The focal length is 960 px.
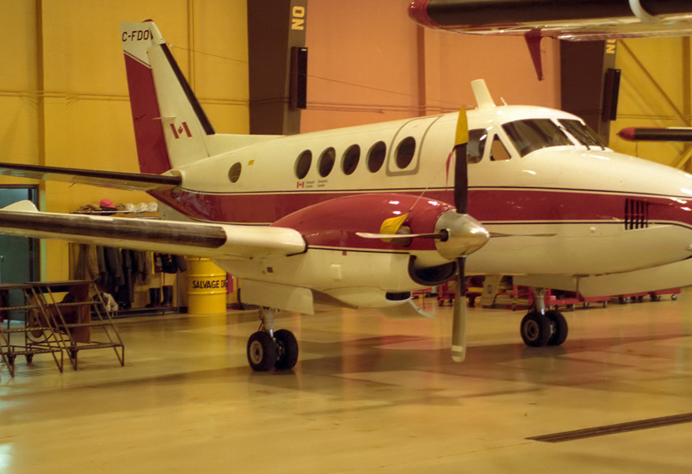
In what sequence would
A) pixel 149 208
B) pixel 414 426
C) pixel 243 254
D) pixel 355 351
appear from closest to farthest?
pixel 414 426, pixel 243 254, pixel 355 351, pixel 149 208

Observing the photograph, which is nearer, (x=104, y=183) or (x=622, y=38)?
(x=622, y=38)

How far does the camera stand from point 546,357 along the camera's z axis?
11.7 metres

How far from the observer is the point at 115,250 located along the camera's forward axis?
17.1 meters

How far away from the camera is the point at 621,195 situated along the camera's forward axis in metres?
9.27

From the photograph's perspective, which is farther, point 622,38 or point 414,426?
point 414,426

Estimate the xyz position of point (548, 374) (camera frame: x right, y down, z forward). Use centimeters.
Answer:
(215, 146, 1029)

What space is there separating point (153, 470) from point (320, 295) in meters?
3.95

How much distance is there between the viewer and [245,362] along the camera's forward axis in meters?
11.7

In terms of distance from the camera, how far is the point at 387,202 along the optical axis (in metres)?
9.15

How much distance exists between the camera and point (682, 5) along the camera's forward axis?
416 cm

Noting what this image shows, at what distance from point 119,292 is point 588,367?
952 cm

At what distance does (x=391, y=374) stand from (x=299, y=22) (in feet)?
32.3

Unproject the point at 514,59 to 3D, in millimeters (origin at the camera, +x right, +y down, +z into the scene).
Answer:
(4112, -4324, 23347)

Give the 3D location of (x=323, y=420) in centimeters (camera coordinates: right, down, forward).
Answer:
(-19, 151, 795)

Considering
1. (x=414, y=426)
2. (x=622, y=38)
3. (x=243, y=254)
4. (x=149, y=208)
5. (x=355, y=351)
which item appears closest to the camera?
(x=622, y=38)

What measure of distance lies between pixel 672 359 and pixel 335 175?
4.49 m

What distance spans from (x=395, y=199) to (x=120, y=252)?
9.23 m

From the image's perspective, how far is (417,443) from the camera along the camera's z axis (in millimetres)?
7031

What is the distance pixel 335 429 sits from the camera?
758cm

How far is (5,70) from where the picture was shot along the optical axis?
55.3 ft

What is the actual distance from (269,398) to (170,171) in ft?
19.4

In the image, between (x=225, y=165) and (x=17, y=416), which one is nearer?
(x=17, y=416)
